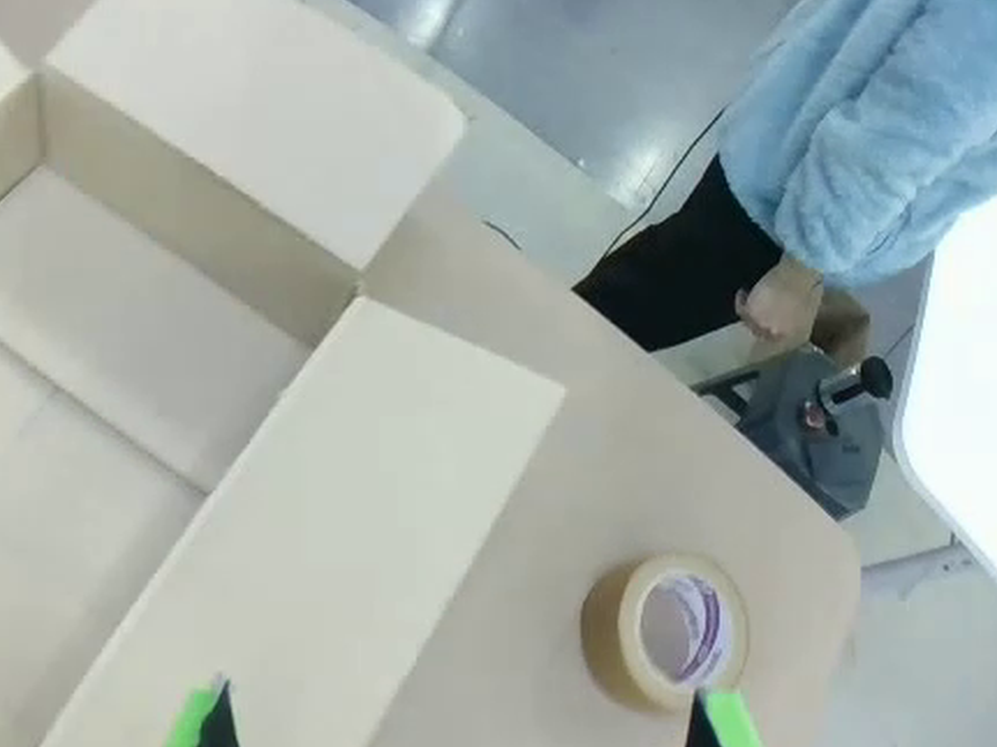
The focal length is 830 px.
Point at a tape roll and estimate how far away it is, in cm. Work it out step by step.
Location: (685, 637)
Endpoints: (659, 556), (671, 708)
Size in pixels = sqrt((671 - 659)^2 + (708 - 556)^2) = 152 px
Actual size: about 10.2 cm
Distance = focal length * actual size / size in pixels = 830 * 10.2 / 152 = 55.7 cm
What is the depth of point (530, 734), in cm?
52.4
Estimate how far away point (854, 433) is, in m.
1.374
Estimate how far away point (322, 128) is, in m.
0.444
